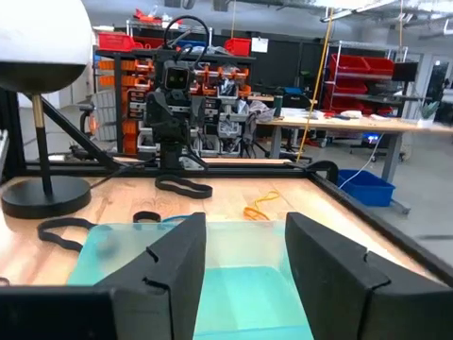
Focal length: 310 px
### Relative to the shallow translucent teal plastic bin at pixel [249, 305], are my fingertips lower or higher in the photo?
Higher.

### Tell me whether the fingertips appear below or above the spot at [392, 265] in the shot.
Above.

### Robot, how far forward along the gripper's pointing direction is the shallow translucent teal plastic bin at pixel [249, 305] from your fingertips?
About 18.2cm.

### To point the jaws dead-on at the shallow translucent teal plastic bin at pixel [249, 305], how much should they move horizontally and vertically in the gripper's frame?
Right 2.9cm and down 21.3cm.

